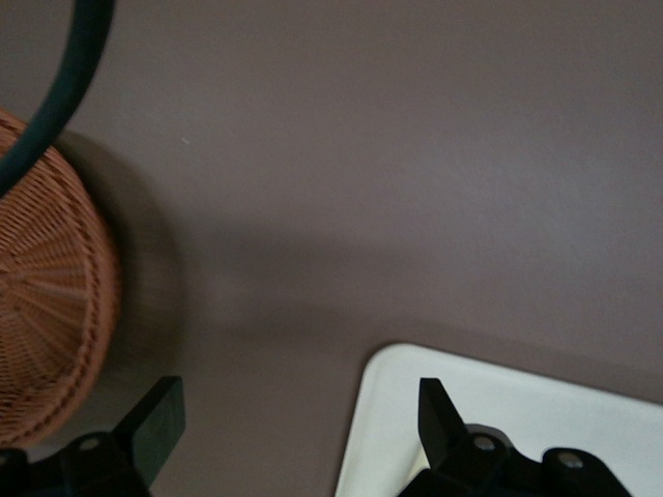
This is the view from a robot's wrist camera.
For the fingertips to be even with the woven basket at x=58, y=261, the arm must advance 18.7 cm.
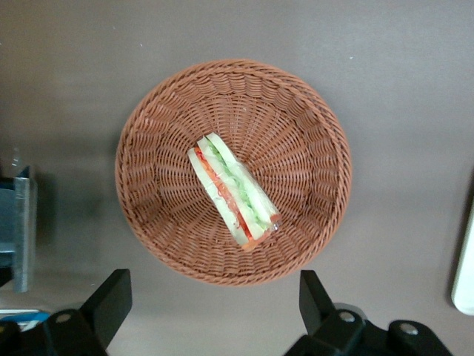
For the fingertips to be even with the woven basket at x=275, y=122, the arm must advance 22.8 cm.
